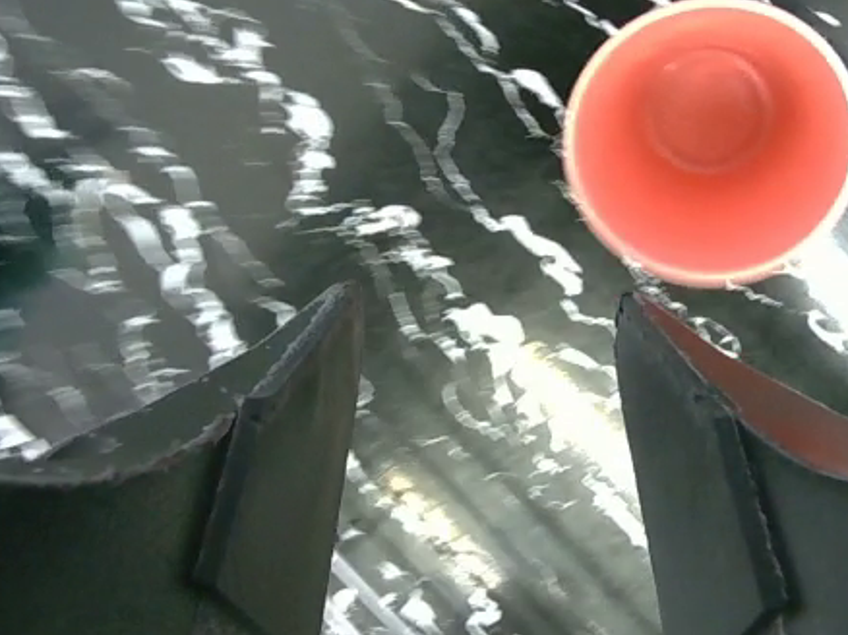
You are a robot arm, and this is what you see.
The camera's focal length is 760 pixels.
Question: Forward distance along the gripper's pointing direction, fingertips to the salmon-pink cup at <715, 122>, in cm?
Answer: It's 17.0 cm.

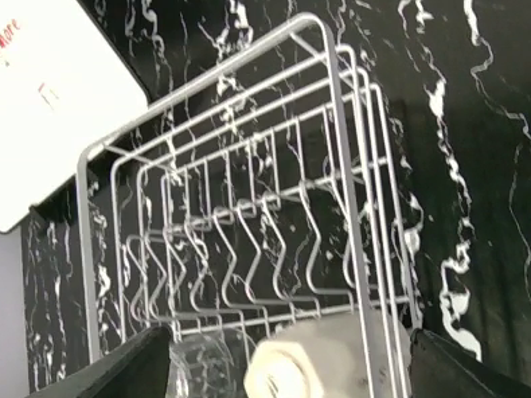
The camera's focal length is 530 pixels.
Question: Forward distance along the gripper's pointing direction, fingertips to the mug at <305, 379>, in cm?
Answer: It's 7.1 cm.

